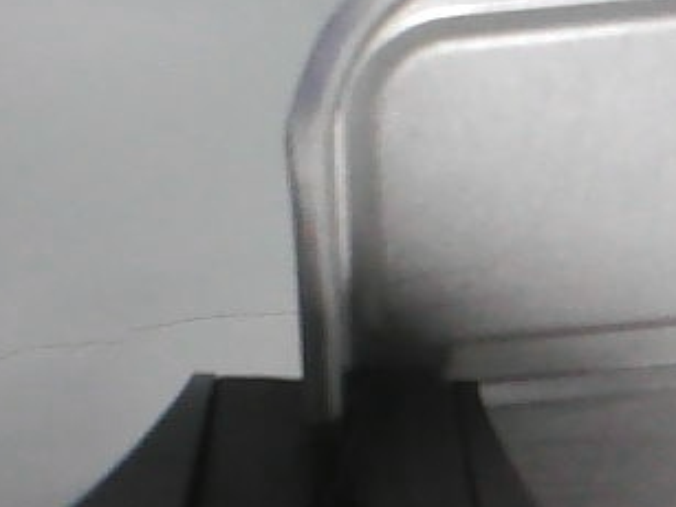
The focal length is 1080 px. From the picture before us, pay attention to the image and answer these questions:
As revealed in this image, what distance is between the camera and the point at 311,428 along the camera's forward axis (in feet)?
0.355

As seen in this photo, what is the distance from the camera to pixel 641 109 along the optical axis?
4.81 inches

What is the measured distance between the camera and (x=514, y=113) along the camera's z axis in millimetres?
119

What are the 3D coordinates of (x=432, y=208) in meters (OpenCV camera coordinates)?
(0.010, -0.005, 0.120)

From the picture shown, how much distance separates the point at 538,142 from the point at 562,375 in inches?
1.12

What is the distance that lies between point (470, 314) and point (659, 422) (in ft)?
0.100

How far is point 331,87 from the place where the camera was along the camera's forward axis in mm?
114

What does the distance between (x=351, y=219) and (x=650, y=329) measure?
0.127 ft

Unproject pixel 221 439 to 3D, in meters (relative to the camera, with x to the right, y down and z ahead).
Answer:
(-0.011, 0.018, 0.106)

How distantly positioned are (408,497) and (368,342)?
0.030 metres

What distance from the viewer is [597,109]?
0.121 metres

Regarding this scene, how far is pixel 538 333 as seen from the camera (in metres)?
0.126

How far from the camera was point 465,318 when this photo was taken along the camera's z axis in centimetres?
12.3

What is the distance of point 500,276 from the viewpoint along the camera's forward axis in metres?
0.122

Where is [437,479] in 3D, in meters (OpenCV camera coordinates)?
(0.009, 0.020, 0.096)

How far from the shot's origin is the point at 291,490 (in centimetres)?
9.8

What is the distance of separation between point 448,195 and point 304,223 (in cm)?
1.6
